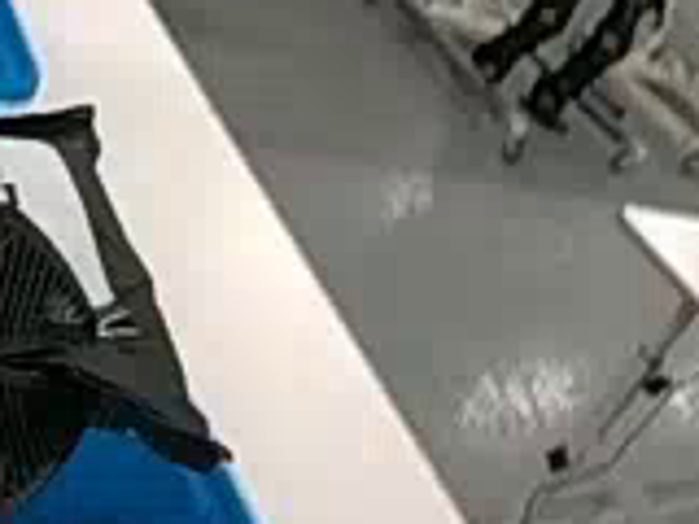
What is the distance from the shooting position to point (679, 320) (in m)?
1.247

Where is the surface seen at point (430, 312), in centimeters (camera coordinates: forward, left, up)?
(224.9, -19.3, -12.3)

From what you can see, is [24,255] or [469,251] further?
[469,251]

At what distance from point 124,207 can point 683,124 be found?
3931 mm

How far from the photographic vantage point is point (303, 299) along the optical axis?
0.624 m

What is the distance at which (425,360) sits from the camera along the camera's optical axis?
209.4cm

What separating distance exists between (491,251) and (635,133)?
1.619 metres

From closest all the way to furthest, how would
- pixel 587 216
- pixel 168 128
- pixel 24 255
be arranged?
pixel 24 255 < pixel 168 128 < pixel 587 216

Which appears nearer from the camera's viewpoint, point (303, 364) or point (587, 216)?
point (303, 364)

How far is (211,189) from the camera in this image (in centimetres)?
67.6

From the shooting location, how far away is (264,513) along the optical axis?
466 millimetres

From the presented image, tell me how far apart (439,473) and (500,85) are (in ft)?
6.971

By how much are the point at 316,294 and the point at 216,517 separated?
28.7cm

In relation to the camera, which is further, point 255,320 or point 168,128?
point 168,128

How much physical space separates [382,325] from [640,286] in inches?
44.56

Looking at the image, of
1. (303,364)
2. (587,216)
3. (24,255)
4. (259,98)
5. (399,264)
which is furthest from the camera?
(587,216)

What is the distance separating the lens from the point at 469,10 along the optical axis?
3.753 m

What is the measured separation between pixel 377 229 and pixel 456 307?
0.295m

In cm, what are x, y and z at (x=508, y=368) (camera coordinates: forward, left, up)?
(220.7, -37.6, -25.4)

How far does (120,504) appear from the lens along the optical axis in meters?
0.394

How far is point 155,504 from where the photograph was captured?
0.384 m

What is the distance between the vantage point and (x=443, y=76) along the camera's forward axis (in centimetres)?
348.2

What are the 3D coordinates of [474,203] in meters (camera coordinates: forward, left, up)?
(2.805, -0.368, 0.168)
